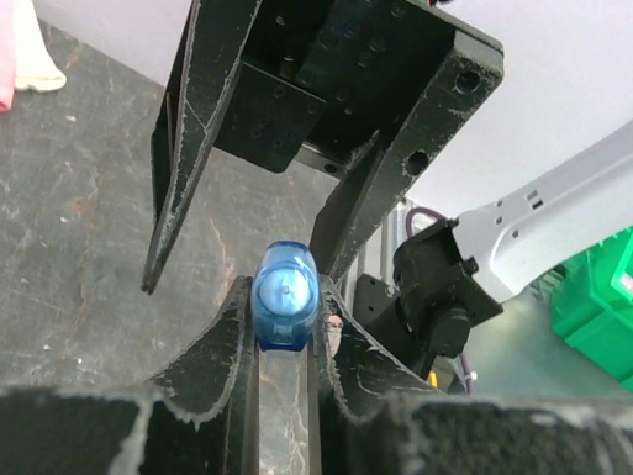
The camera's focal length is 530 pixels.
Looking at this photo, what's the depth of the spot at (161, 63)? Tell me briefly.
About 67.8 cm from the camera.

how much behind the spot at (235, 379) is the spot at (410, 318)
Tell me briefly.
Roughly 35.4 cm farther from the camera.

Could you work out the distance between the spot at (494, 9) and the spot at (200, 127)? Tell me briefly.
Somewhere around 53.7 cm.

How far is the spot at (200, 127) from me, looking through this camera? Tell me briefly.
I'd say 17.6 cm.

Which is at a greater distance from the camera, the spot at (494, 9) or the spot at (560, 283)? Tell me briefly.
The spot at (560, 283) is further away.

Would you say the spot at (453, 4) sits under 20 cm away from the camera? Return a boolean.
False

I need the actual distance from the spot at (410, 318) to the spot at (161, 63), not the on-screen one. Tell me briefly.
Around 47.0 cm.

